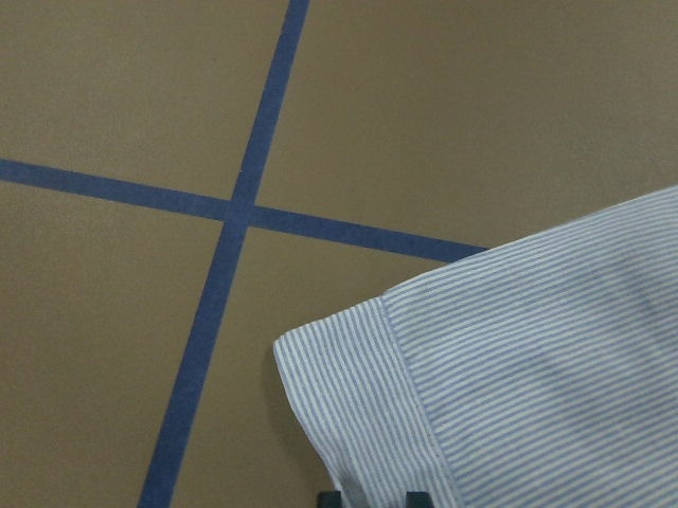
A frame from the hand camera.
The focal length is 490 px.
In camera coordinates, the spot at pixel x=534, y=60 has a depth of 0.263 m.
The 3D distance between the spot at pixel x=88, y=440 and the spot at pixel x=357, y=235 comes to 0.127 m.
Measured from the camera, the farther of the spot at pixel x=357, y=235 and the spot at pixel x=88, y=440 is the spot at pixel x=357, y=235.
